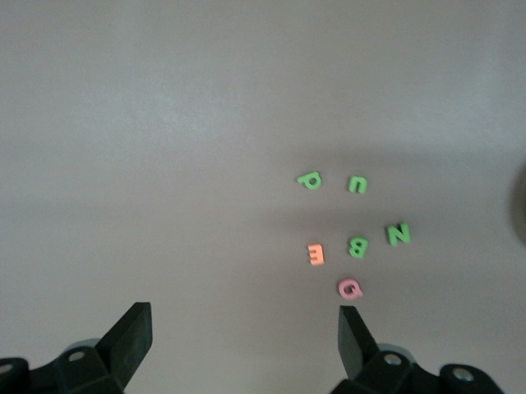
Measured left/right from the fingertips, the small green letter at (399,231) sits 21.7 centimetres to the right.
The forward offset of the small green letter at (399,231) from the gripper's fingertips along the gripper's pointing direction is 32.9 centimetres.
